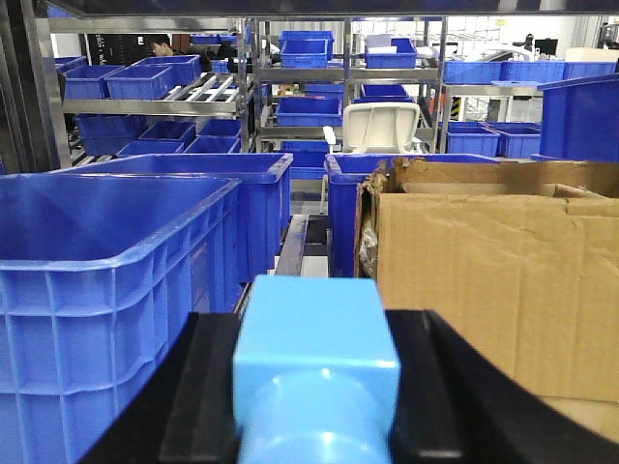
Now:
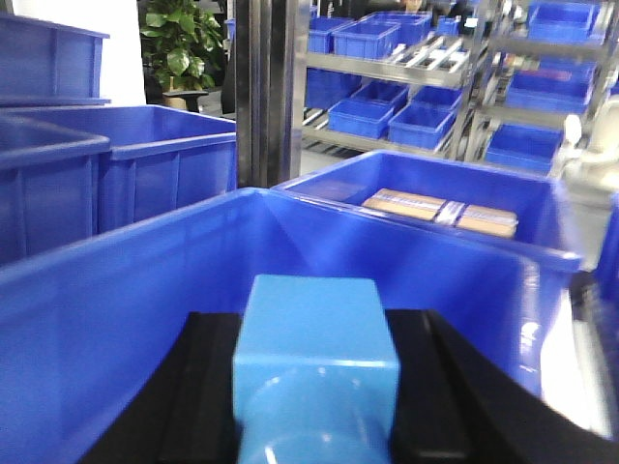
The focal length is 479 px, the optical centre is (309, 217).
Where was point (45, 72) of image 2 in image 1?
out of view
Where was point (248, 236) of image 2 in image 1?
[19, 215]
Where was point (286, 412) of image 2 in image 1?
moved
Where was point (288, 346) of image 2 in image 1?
moved
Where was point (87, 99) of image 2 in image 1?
out of view
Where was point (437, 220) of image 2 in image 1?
hidden
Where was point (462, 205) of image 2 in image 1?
hidden
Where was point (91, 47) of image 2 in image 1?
out of view
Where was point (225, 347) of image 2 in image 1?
on the gripper
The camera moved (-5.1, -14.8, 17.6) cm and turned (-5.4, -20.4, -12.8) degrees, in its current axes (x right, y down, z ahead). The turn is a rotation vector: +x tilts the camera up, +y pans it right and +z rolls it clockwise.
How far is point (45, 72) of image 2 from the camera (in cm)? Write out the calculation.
Match in image 1: out of view, so can't triangulate
Depth ~ 97.5 cm
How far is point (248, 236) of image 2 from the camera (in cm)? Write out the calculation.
Match in image 1: (19, 215)
Lens distortion: small
Corrected for the turn = (19, 215) rotated by (5.4, 20.4, 12.8) degrees = (226, 134)
Shift in y = 134 - 236 = -102 px
Pixels from centre = 134 - 217 = -83 px
Depth = (focal length * move down - pixels from centre * move ahead) / shift = (479 * (-14.8) - (-83) * 17.6) / (-102) = (-7089.2 - (-1460.8)) / (-102) = -5628.4 / (-102) = 55.2 cm
